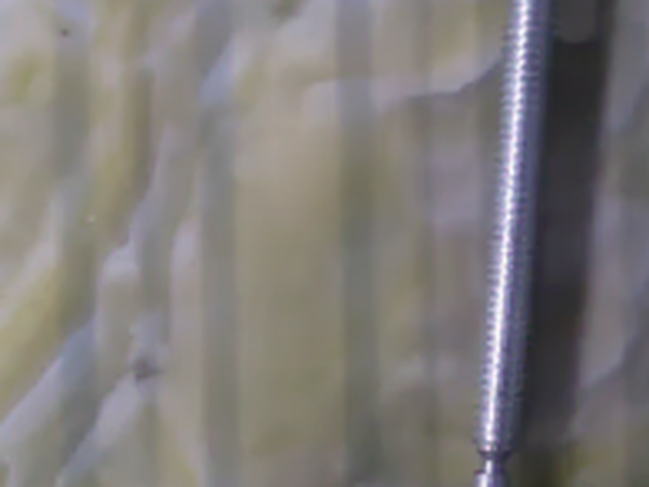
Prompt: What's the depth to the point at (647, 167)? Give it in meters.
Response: Approximately 0.416 meters

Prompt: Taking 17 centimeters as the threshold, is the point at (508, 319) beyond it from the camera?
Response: Yes

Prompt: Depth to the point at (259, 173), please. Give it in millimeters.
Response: Approximately 430 millimeters

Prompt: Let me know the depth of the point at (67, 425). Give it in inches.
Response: Approximately 17.1 inches

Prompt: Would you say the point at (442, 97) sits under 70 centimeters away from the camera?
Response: Yes

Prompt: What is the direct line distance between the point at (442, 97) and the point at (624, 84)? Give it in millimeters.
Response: Approximately 52 millimeters

